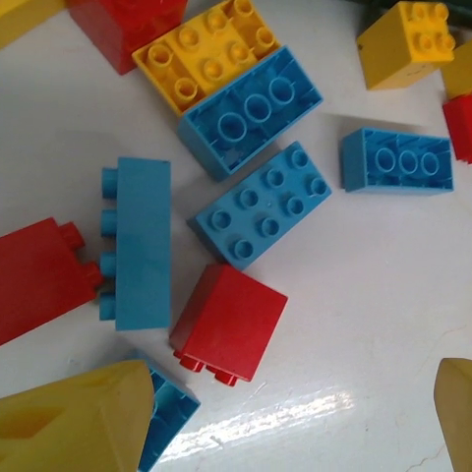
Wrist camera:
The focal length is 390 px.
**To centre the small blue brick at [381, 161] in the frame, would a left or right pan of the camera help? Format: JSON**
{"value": "right"}

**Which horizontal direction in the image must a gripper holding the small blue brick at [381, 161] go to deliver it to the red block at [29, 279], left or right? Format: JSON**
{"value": "left"}

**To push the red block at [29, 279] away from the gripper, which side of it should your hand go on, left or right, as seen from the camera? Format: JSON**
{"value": "right"}

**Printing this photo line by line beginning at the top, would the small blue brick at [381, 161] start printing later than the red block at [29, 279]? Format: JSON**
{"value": "no"}

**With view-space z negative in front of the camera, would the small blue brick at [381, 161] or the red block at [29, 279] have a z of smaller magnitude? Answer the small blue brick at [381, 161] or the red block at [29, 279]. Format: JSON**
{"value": "the red block"}

